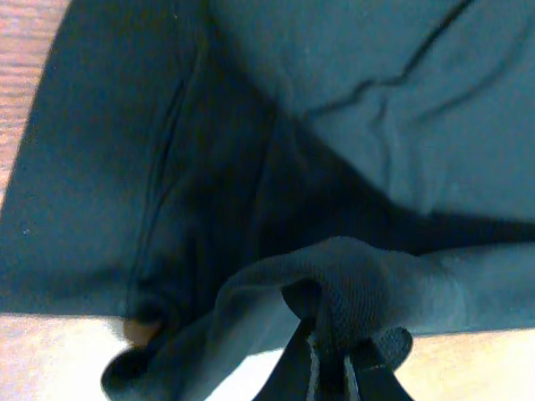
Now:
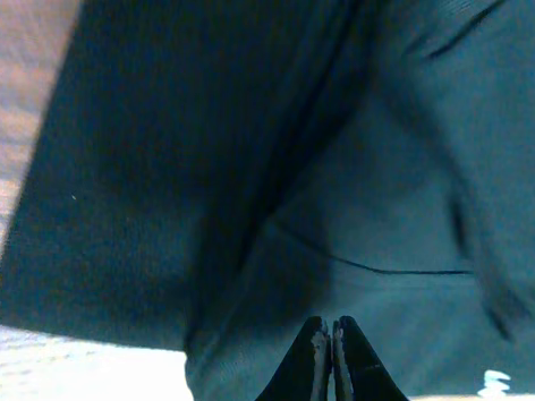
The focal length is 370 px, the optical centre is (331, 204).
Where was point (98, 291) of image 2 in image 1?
[60, 293]
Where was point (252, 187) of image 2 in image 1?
[152, 213]
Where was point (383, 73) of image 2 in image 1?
[226, 131]
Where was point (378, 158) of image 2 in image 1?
[235, 182]
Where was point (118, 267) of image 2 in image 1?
[72, 276]
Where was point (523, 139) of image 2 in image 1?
[343, 153]
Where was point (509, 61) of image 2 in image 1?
[316, 107]
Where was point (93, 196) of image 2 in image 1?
[52, 234]
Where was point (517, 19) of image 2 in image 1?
[311, 82]
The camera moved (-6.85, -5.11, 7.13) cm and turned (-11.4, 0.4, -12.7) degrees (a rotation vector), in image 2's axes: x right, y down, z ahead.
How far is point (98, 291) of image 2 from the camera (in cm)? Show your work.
Match in image 1: (60, 293)
Lens distortion: small
Corrected for the turn = (60, 293) rotated by (11.4, -0.4, 12.7) degrees = (54, 158)
Disparity in y = 158 - 291 = -133 px
Pixels from centre = 158 - 204 = -46 px
Depth = (focal length * move down - pixels from centre * move ahead) / disparity = (370 * (-5.11) - (-46) * 7.13) / (-133) = (-1890.7 - (-327.98)) / (-133) = -1562.72 / (-133) = 11.7 cm
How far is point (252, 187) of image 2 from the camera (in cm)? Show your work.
Match in image 1: (152, 213)
Lens distortion: small
Corrected for the turn = (152, 213) rotated by (11.4, -0.4, 12.7) degrees = (155, 98)
Disparity in x = 155 - 252 = -97 px
Pixels from centre = 155 - 331 = -176 px
Depth = (focal length * move right - pixels from centre * move ahead) / disparity = (370 * (-6.85) - (-176) * 7.13) / (-97) = (-2534.5 - (-1254.88)) / (-97) = -1279.62 / (-97) = 13.2 cm
